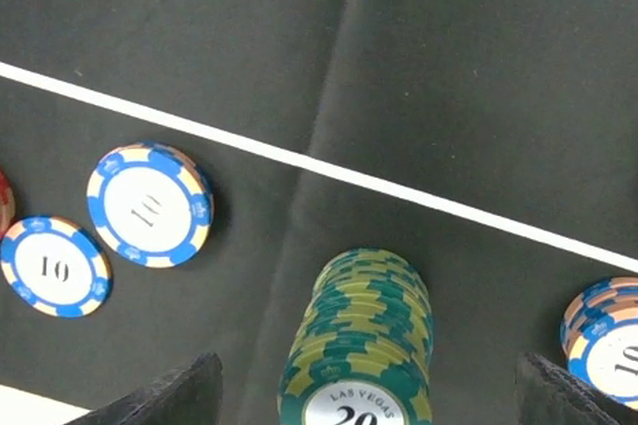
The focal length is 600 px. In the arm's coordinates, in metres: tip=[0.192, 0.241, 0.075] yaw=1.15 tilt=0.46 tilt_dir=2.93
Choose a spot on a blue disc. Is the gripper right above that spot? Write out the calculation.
Blue disc: at (56, 272)
Going straight down, the gripper lands at: (365, 394)
Offset right in the image: about -0.120 m
Offset up in the image: about 0.008 m
Image right, in the arm's axes = (cos(yaw), sin(yaw)) = (cos(1.15), sin(1.15)) = (0.408, 0.913)
Image up, in the arm's axes = (-sin(yaw), cos(yaw)) = (-0.913, 0.408)
Move = offset right * image right + offset up * image up = -0.120 * (0.408, 0.913) + 0.008 * (-0.913, 0.408) = (-0.056, -0.106) m
New position = tip + move = (0.192, 0.241) + (-0.056, -0.106) = (0.136, 0.135) m
Length of the move = sqrt((-0.056)^2 + (-0.106)^2) = 0.120 m
Lined up (within 0.02 m)? 0.120 >= 0.02, so no
